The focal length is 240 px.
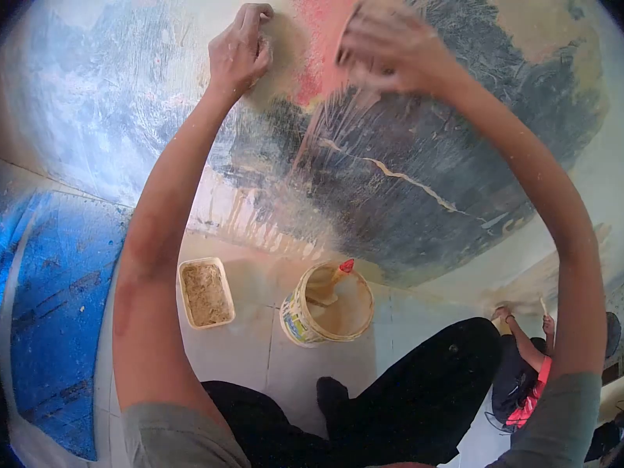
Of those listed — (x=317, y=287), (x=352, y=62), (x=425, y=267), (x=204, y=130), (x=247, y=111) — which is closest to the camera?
(x=204, y=130)

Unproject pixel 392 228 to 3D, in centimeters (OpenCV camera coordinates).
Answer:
(19.2, -1.3, 55.3)

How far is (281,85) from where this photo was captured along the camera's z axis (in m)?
0.305

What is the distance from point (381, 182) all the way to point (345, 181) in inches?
2.81

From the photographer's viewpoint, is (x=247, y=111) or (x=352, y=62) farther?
(x=247, y=111)

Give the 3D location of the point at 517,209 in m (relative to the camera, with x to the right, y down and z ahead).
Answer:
(0.506, -0.066, 0.430)

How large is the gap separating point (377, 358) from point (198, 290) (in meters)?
0.550

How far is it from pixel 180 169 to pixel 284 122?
209 millimetres

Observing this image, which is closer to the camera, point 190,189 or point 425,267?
point 190,189

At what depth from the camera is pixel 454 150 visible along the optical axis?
0.358m

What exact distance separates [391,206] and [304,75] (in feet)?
1.053

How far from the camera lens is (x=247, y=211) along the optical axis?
0.553 m

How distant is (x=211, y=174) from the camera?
1.520 feet

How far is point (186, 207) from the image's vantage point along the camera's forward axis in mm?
230

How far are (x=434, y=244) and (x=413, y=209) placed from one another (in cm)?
16.4

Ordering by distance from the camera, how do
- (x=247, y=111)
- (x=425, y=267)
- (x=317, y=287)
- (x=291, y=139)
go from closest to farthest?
(x=247, y=111)
(x=291, y=139)
(x=317, y=287)
(x=425, y=267)

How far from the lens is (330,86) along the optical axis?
30.3cm

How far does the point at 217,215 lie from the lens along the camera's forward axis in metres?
0.572

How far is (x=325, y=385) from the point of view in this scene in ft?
1.808

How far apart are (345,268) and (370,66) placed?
412 mm

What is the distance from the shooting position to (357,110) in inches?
13.01

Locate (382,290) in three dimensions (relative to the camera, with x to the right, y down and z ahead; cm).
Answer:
(23.6, 19.0, 76.9)
